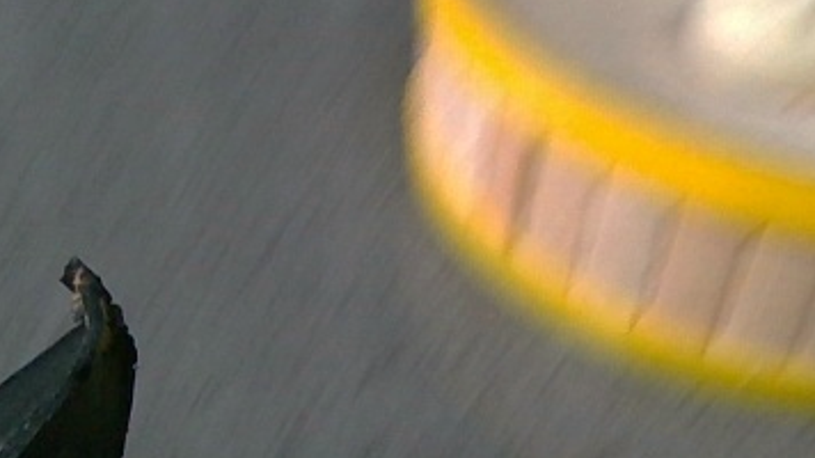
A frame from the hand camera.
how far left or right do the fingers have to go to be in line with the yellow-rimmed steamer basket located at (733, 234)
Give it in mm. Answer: Estimate: 58 millimetres to the right.
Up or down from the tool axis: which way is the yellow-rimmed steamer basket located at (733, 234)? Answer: Move down.
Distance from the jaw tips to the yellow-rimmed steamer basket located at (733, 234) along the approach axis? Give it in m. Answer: That'd be 0.082 metres.
